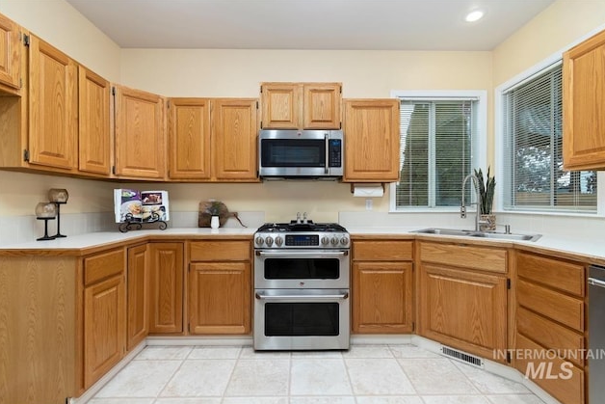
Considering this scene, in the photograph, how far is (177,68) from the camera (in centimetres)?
315

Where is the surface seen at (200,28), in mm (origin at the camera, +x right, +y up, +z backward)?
(-907, 1548, -2770)

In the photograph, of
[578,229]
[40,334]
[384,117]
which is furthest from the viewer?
[384,117]

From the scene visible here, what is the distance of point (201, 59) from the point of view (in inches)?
124

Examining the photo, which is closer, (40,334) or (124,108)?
(40,334)

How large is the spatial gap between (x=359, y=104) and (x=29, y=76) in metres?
2.32

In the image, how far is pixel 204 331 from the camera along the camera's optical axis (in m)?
2.54

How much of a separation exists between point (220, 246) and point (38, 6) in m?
2.12

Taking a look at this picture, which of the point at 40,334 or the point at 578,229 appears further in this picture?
the point at 578,229

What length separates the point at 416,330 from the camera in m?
2.54

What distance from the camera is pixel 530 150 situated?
2691mm

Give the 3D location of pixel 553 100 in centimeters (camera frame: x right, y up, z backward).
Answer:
(197, 80, -243)

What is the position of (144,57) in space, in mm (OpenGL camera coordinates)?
(-1598, 1467, -3151)

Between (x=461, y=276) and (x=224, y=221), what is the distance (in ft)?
7.09

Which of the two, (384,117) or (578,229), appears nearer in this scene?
(578,229)

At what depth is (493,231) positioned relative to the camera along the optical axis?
2.67 metres

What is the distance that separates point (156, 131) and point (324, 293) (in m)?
2.01

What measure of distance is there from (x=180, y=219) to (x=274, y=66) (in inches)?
71.9

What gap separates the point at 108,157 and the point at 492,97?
11.8 feet

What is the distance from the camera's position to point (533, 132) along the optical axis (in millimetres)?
2659

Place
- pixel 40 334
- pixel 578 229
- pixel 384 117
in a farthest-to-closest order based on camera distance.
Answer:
1. pixel 384 117
2. pixel 578 229
3. pixel 40 334

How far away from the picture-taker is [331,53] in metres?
3.17

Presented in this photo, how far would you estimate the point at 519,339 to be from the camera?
202cm
